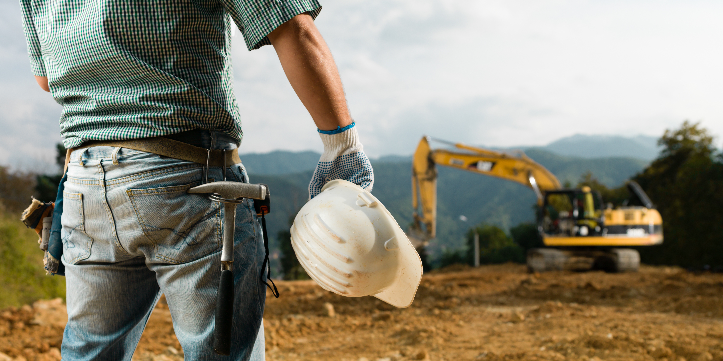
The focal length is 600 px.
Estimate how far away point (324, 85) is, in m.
1.075
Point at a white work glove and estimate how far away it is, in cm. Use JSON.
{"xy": [342, 160], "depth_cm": 125.0}
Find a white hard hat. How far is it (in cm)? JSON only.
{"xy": [355, 245], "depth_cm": 116.5}
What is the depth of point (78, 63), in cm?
110.5
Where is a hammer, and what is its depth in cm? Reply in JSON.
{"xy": [227, 251], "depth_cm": 106.1}
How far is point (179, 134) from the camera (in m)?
1.102
